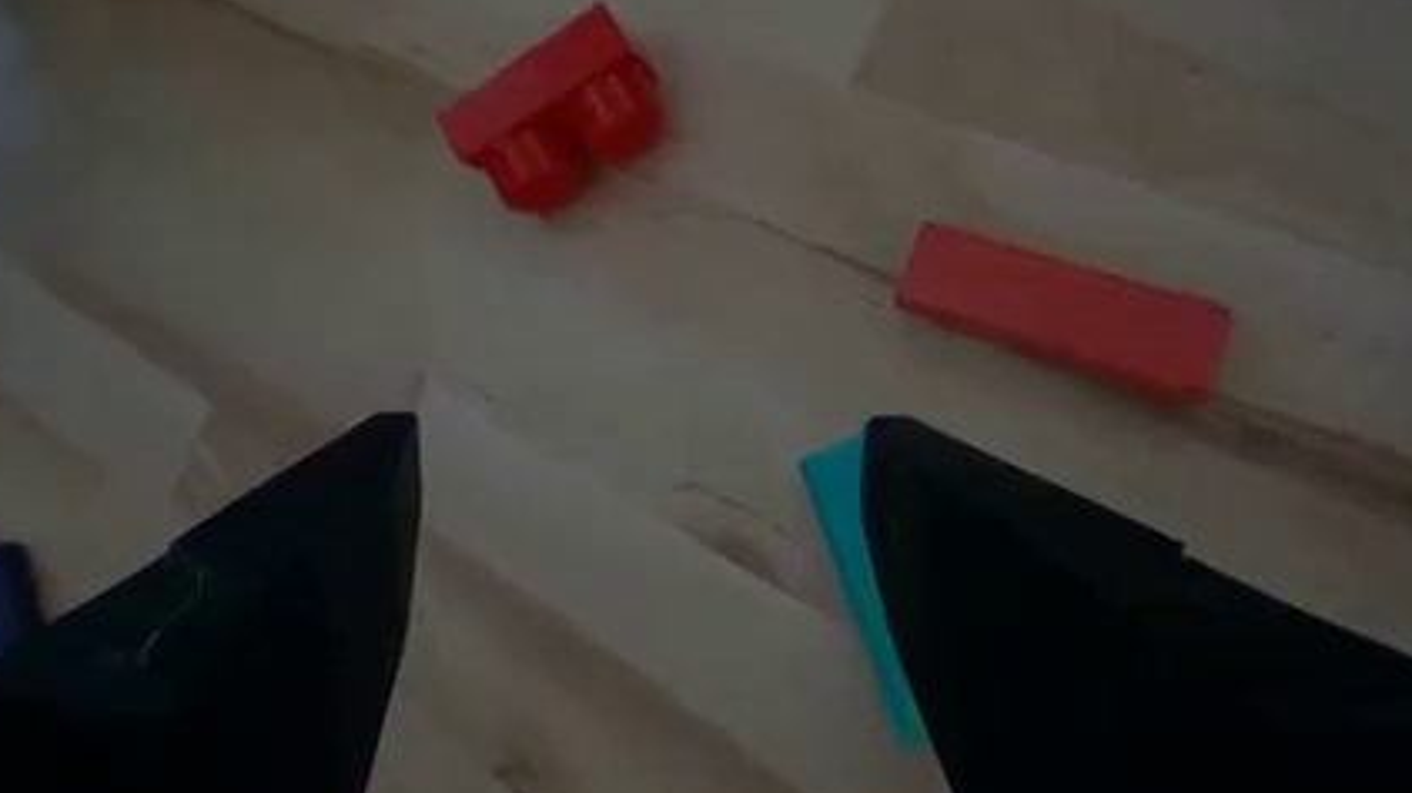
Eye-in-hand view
Work out how far the red bar @ (1072,309) is from the camera's viewpoint. No need to be exact. Write numbers in words.
Answer: Twenty-seven centimetres
Set the gripper width for the red bar @ (1072,309): how wide is it? No need to be exact. Write numbers in words.
Answer: Three centimetres
What's the camera depth reading for the red brick @ (557,105)? No need to be exact. Write numbers in words.
Answer: Thirty-three centimetres
